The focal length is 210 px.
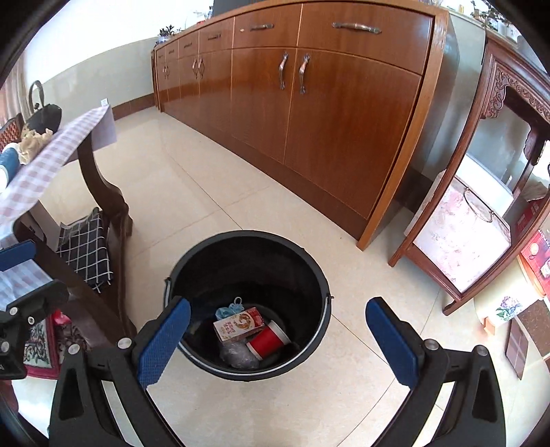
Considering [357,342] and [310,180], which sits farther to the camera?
[310,180]

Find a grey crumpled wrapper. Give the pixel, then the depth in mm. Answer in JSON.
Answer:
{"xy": [238, 355], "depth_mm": 390}

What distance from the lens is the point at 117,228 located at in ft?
1.746

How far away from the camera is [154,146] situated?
3.666 feet

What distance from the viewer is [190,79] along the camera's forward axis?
3.213 ft

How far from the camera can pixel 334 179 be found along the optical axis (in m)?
0.637

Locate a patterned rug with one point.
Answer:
(41,343)

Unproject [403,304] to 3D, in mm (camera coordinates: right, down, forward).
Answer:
(388, 208, 544)

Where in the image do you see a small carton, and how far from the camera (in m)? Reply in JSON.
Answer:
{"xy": [237, 324], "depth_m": 0.442}

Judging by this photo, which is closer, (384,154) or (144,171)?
(384,154)

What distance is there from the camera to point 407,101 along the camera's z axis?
338mm

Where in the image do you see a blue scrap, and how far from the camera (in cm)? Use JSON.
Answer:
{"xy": [228, 309], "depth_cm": 47.4}

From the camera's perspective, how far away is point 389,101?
1.219 feet

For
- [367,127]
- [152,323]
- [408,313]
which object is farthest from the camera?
[408,313]

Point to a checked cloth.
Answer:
(86, 247)

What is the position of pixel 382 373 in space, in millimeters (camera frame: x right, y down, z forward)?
(268, 350, 409)

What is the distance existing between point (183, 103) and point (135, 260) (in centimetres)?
127.3

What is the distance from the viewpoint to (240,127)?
0.870m

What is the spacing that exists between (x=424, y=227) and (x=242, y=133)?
82.8 centimetres

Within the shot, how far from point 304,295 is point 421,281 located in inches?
20.17

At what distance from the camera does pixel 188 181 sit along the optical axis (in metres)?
0.858

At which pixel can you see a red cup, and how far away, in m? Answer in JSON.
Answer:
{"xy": [266, 341], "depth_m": 0.408}

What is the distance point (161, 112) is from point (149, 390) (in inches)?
93.11
